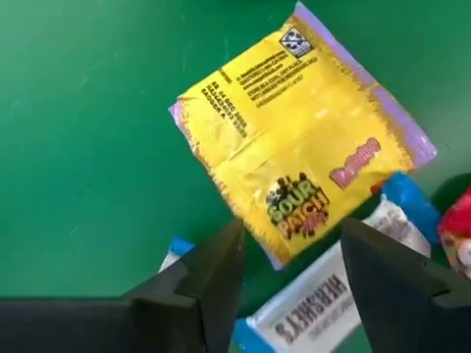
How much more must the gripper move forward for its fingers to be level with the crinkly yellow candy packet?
~2.1 centimetres

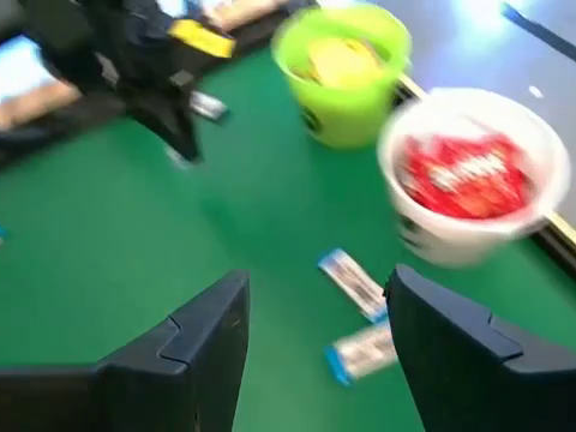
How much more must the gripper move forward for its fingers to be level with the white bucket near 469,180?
~22.6 centimetres

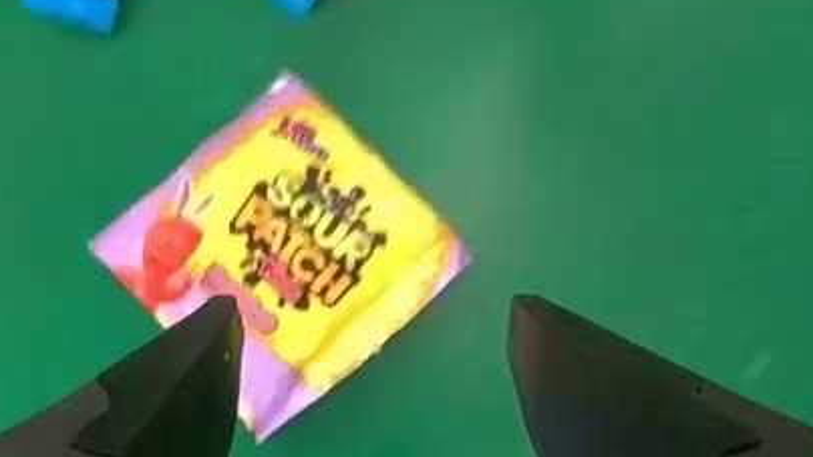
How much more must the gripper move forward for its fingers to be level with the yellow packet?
~7.3 centimetres

